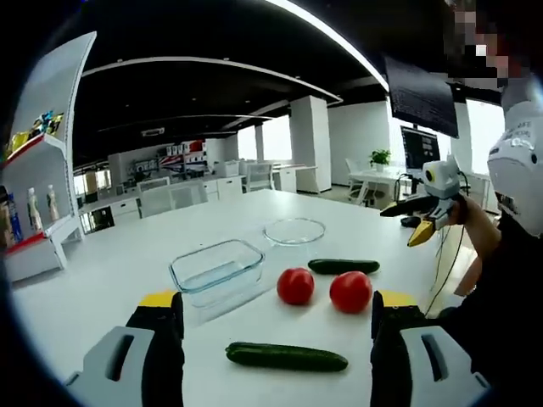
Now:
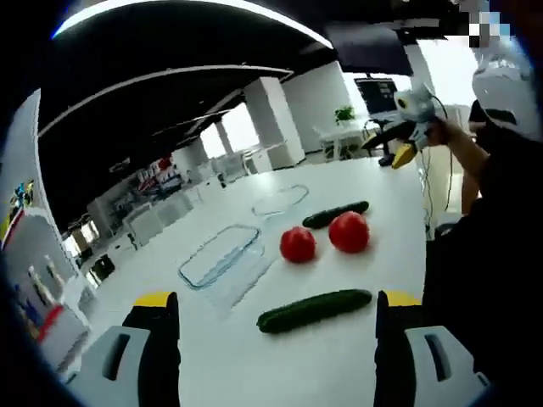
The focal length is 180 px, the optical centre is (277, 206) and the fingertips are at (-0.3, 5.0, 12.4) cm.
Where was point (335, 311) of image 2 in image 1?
[307, 367]
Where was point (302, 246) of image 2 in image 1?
[300, 290]
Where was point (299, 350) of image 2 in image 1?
[259, 390]
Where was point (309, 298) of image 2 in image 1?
[285, 346]
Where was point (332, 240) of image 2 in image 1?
[331, 294]
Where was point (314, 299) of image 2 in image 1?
[289, 349]
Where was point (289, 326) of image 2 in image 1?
[257, 364]
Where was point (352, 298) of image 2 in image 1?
[330, 361]
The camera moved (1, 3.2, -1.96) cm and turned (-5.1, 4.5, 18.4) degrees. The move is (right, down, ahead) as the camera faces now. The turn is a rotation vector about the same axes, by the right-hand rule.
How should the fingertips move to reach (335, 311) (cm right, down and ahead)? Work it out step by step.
In image 1: (307, 367)
Lens distortion: too large to triangulate
Depth by eye ≈ 20.3 cm
Right of the camera ≈ 7.8 cm
Down from the camera ≈ 14.2 cm
From the fingertips = (right, down, depth) - fingertips = (7.8, 14.2, 20.3) - (-0.3, 5.0, 12.4) = (8.1, 9.2, 7.9) cm
Is that point where the fingertips would close? no
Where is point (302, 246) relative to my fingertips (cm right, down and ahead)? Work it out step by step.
In image 1: (300, 290)
Lens distortion: too large to triangulate
Depth by eye ≈ 32.3 cm
Right of the camera ≈ 4.6 cm
Down from the camera ≈ 7.4 cm
From the fingertips = (right, down, depth) - fingertips = (4.6, 7.4, 32.3) - (-0.3, 5.0, 12.4) = (4.9, 2.4, 19.9) cm
Is that point where the fingertips would close? no
